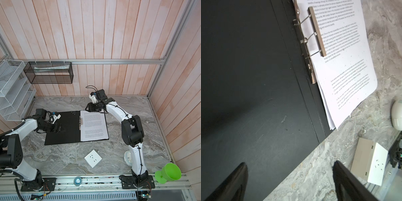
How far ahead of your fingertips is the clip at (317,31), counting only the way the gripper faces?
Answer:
5.5 inches
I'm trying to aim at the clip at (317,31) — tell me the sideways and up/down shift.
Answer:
Right 1.7 inches, then up 4.0 inches
